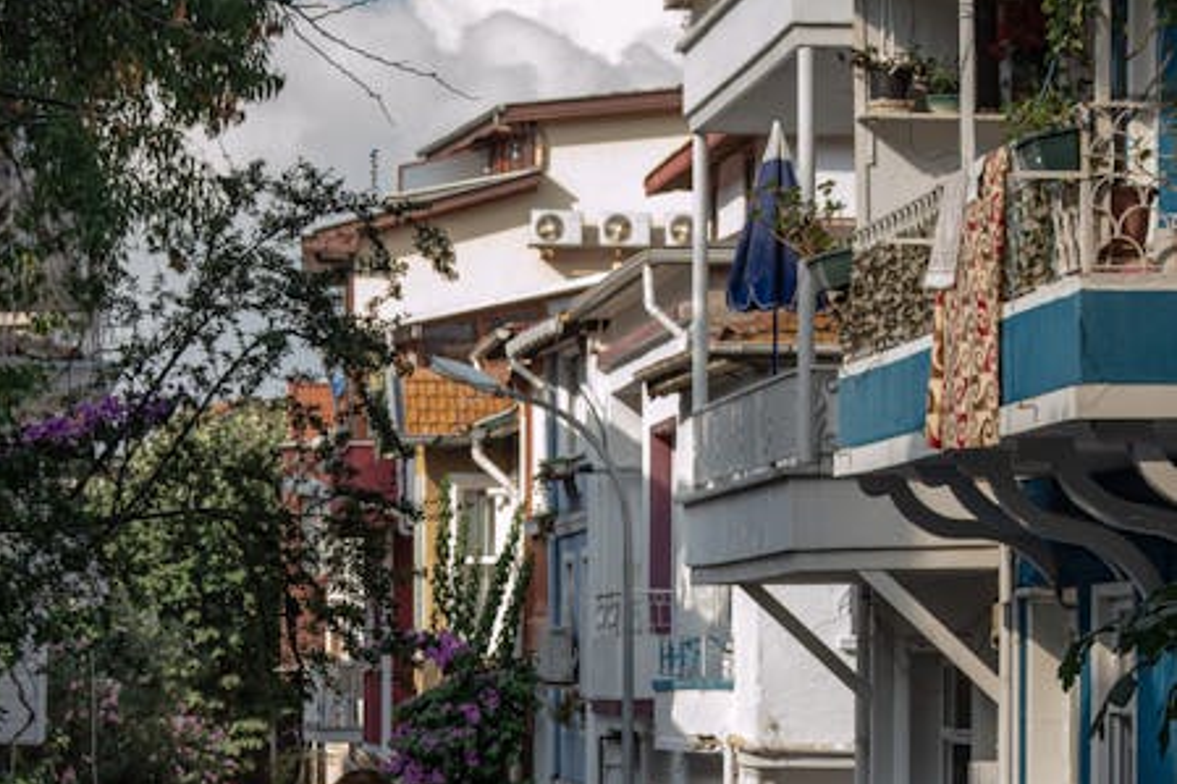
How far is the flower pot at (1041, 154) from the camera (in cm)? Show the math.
Edge pixels: (1011, 151), (1080, 151)
Physical size ≈ 32.0 cm
Size in pixels = 1080 − 1011 = 69 px
Focal length ≈ 3350 px
Distance = focal length × physical size ÷ size in pixels = 3350 × 32.0 ÷ 69 = 1553.6 cm
